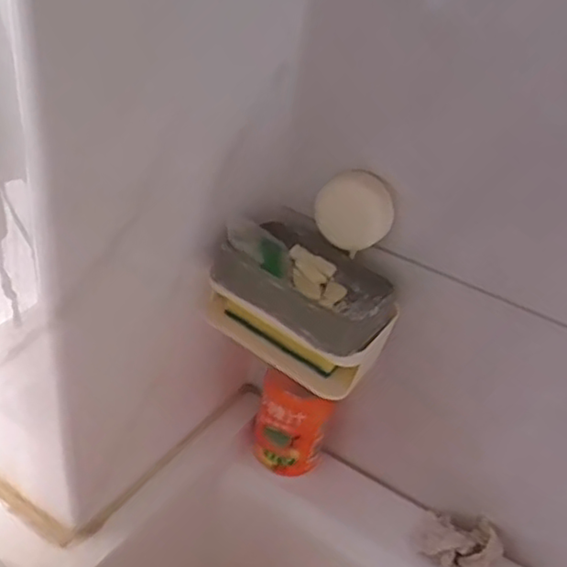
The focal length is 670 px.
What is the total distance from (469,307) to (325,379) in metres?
0.116

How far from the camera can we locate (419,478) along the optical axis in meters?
0.598

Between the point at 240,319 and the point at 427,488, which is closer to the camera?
the point at 240,319

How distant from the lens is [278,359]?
499 mm

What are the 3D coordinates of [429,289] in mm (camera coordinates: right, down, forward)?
(108, 6, 515)

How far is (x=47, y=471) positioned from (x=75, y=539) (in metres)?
0.064

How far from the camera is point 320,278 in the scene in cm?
51.0

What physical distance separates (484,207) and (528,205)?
0.091 feet

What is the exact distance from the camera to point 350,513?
1.931ft

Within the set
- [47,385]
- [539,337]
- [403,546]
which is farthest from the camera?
[403,546]

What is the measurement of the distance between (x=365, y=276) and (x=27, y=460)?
29.4 centimetres

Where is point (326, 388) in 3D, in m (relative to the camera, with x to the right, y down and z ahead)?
(0.031, 0.077, 0.490)

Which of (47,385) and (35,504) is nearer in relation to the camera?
(47,385)

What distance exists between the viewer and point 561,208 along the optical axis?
1.417ft

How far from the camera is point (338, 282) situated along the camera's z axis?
511mm

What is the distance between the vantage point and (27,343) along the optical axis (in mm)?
411

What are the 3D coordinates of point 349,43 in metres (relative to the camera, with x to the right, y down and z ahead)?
(0.044, -0.163, 0.479)

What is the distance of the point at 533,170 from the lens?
427mm

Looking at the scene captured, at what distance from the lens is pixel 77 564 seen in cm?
48.3

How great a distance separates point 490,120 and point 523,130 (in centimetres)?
2.4

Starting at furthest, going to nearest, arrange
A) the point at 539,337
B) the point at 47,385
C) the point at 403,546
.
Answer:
the point at 403,546 > the point at 539,337 > the point at 47,385

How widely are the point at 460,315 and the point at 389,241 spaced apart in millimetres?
76

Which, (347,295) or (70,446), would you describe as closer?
(70,446)
